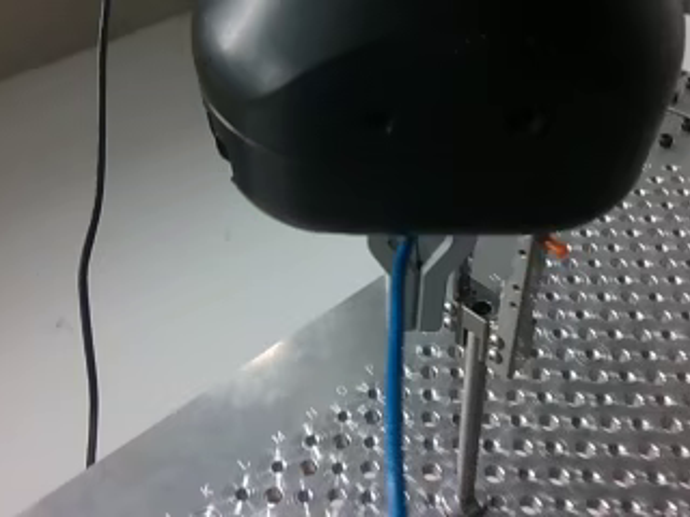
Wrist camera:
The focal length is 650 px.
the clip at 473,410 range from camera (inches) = 9.2
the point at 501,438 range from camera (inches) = 12.1
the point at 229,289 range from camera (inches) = 57.0
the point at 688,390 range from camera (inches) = 12.6
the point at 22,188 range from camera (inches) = 70.0
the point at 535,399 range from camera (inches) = 12.7
